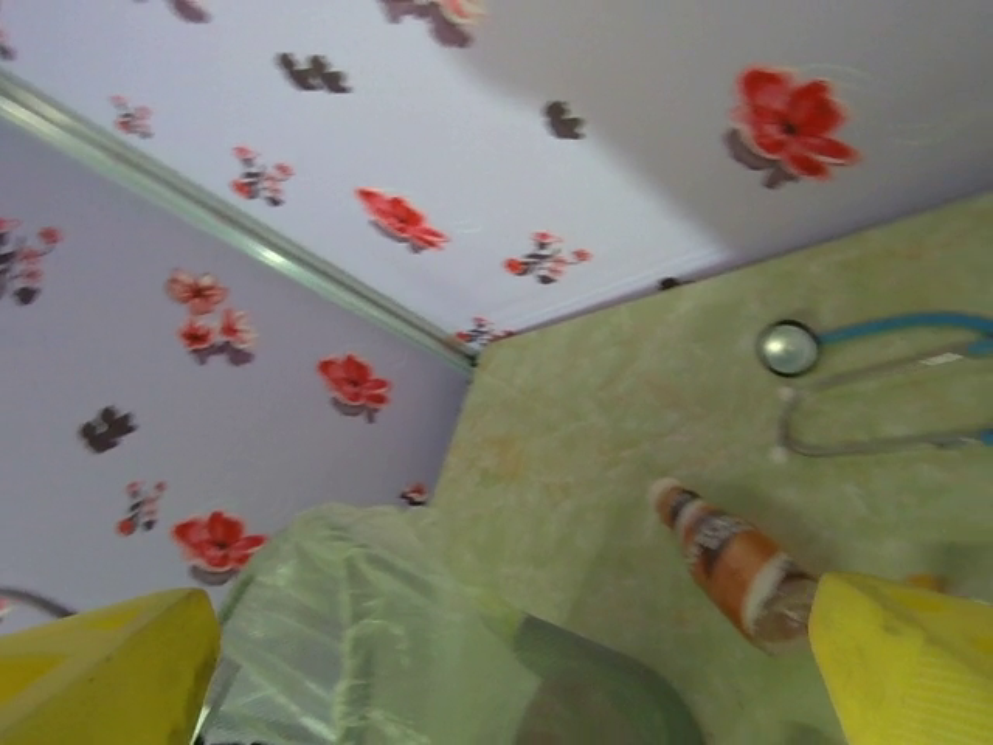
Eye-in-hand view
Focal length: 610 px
Judged from the camera's view, is the sentence 'the brown Nescafe bottle at [756, 585] is not on the gripper's left' true or false?
true
Does a band rising from the image's bottom edge touch the brown Nescafe bottle at [756, 585] before it touches the blue stethoscope at [792, 348]?
yes
